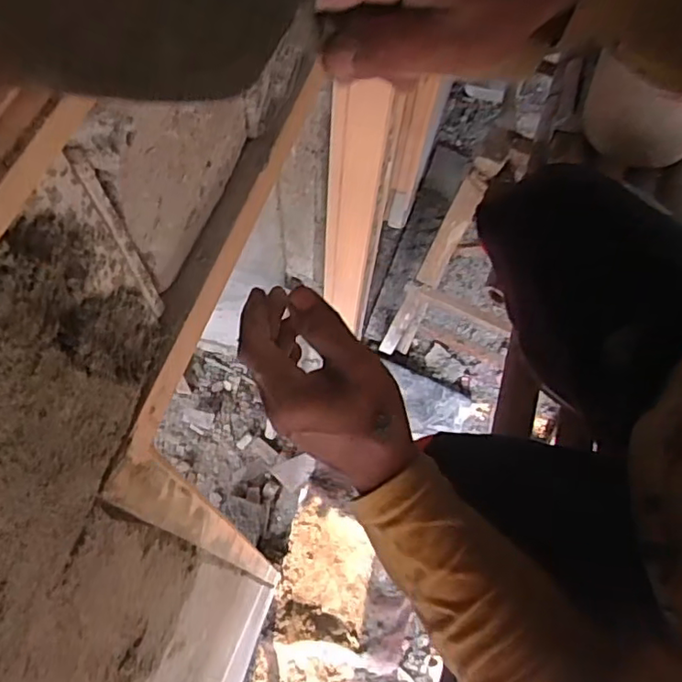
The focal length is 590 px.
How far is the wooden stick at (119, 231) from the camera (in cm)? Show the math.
Opposite edges: (67, 146), (163, 312)
True size ≈ 11.2 cm
Size in pixels = √((163 − 67)² + (312 − 146)²) = 192 px
Depth = focal length × true size / size in pixels = 590 × 11.2 / 192 = 34.4 cm
